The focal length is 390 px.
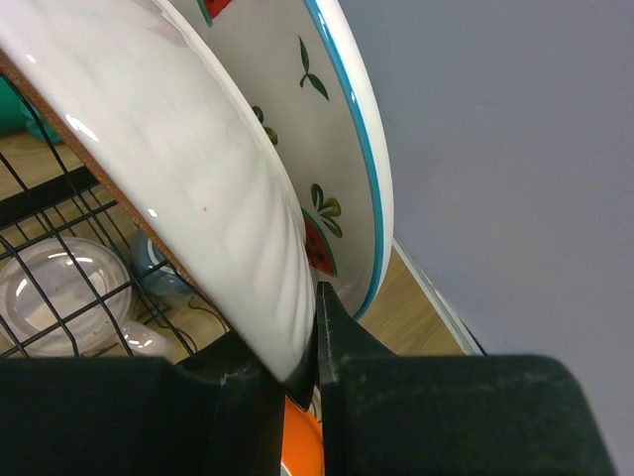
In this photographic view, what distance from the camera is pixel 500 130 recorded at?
0.39 m

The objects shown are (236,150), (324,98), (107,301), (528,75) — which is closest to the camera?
(236,150)

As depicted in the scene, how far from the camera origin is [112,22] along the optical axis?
0.07 m

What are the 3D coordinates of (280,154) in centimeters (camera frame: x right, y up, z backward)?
(-1.5, 3.4, -15.3)

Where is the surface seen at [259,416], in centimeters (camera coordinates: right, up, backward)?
(-1.1, -3.3, -7.3)

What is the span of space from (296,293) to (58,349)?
24.8 centimetres

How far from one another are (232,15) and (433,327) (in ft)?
1.64

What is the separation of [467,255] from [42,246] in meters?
0.46

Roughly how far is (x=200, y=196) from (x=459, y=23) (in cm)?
38.4

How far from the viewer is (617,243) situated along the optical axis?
14.21 inches

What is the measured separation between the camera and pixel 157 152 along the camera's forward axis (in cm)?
6.5

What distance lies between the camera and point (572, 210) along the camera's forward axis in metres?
0.38

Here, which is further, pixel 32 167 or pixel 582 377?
pixel 582 377

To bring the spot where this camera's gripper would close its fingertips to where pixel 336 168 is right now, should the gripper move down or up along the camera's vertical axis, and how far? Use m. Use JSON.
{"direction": "up", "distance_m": 0.043}

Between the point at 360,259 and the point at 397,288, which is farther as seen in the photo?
the point at 397,288

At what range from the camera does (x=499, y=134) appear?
39.2cm

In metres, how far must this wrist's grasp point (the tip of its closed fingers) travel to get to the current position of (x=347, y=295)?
0.02

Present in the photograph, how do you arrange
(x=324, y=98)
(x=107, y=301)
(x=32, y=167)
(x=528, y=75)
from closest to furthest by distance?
(x=324, y=98)
(x=107, y=301)
(x=528, y=75)
(x=32, y=167)

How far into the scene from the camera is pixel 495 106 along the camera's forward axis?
1.246ft

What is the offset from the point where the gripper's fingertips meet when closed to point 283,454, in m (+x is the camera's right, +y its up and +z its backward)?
(-0.024, -0.158, -0.171)

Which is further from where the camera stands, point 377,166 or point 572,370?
point 572,370

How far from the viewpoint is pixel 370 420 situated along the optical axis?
0.03 m

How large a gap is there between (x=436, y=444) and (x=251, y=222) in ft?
0.20

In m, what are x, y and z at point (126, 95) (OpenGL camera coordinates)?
(-0.032, 0.024, -0.063)

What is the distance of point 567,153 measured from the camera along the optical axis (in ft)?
1.16

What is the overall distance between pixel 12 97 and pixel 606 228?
0.57 m

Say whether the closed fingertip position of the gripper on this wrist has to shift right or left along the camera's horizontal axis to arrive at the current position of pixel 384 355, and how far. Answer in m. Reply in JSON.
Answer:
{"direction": "right", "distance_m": 0.019}
